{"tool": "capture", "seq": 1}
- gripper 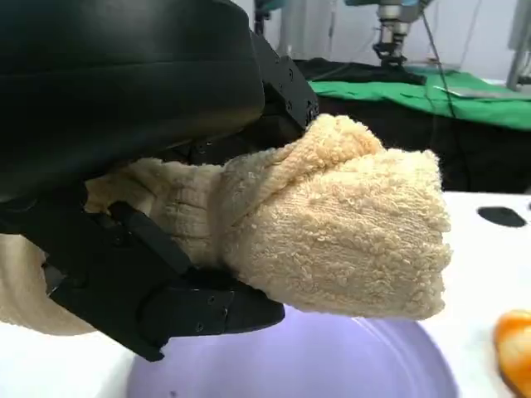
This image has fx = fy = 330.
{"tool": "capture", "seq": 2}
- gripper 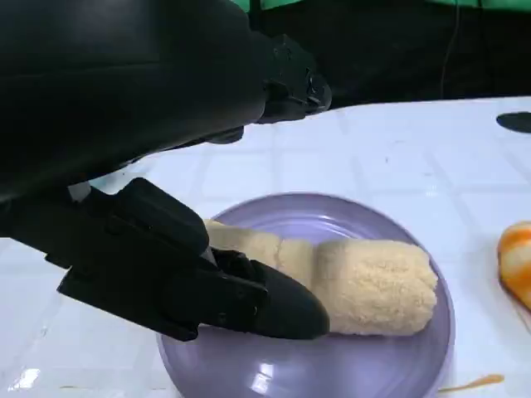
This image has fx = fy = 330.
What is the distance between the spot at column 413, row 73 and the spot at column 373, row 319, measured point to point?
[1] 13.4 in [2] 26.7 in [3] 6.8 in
2
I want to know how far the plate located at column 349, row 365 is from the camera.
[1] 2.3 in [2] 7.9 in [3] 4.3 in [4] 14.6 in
2
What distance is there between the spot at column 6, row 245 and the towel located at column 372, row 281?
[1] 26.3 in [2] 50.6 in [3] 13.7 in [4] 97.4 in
3
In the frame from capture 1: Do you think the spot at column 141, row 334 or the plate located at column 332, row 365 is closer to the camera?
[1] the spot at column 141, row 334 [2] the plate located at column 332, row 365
1
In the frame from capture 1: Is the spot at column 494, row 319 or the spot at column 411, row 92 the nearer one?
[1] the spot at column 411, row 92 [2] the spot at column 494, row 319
2
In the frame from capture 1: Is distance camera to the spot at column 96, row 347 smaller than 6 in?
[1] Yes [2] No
2
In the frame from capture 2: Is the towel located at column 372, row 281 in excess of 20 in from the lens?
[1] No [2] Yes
1
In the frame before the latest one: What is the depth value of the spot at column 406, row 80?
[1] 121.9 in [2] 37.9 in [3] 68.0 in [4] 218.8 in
2
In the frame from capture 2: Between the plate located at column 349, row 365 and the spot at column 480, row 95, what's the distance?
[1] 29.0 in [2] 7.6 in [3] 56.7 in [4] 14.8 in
1
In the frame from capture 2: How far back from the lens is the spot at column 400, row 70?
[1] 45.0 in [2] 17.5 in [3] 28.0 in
3
